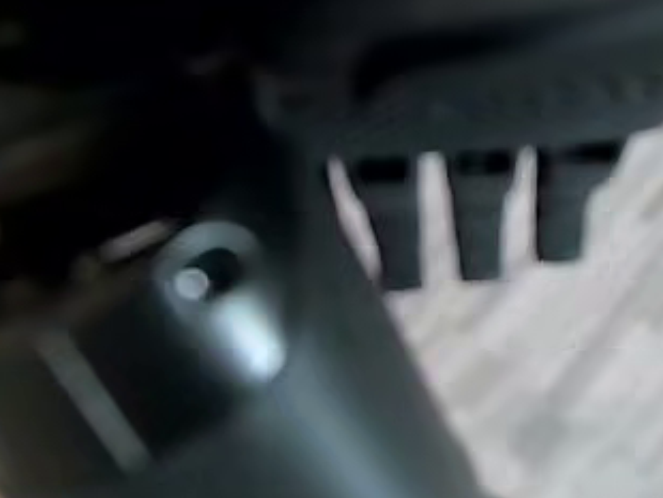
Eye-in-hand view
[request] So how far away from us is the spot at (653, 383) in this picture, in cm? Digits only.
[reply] 49.1
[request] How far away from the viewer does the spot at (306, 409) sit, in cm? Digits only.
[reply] 6.9
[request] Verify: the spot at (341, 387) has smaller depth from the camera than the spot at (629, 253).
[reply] yep
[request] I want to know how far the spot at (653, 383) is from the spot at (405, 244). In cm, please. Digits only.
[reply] 45.5
